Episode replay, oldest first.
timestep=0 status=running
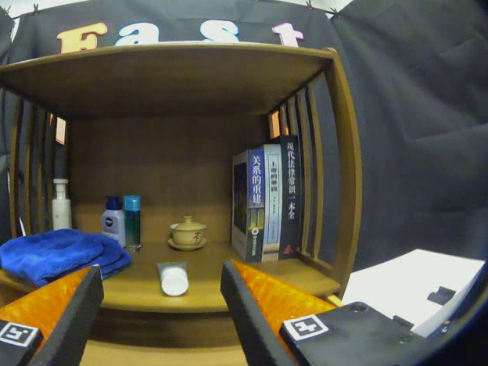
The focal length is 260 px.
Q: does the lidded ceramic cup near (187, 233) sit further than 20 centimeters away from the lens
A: Yep.
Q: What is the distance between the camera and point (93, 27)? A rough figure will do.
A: 100 centimeters.
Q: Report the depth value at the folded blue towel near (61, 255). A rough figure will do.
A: 27 centimeters.
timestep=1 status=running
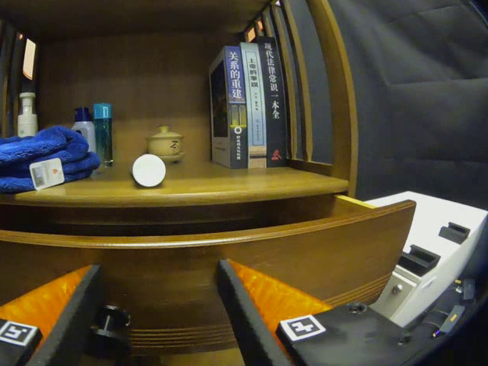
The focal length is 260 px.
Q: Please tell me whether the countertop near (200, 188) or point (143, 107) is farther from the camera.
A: Point (143, 107).
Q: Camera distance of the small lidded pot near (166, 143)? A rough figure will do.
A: 49 centimeters.
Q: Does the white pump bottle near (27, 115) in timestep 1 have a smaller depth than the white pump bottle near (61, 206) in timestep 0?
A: Yep.
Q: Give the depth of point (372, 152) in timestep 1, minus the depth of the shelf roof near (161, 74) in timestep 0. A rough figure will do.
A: 91 centimeters.
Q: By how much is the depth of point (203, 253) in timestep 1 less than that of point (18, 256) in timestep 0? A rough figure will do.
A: 10 centimeters.
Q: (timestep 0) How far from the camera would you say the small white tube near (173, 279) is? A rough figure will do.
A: 31 centimeters.
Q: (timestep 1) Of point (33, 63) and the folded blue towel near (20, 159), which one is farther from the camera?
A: Point (33, 63).
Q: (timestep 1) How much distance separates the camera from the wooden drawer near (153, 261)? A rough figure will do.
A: 15 centimeters.
